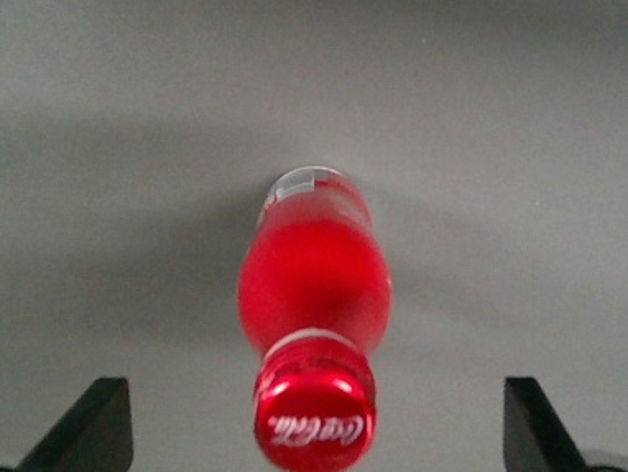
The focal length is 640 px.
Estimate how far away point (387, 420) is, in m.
0.34
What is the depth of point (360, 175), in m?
0.31
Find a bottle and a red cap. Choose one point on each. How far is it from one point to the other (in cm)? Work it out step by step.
Bottle: at (314, 290), depth ≈ 17.0 cm
Red cap: at (314, 385), depth ≈ 13.2 cm
Difference in the image plane ≈ 1.3 cm
Depth difference = 17.0 - 13.2 = 3.8 cm
Total distance = √(difference in the image plane² + depth difference²) = √(1.3² + 3.8²) = 4.0 cm
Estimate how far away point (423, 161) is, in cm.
31.2
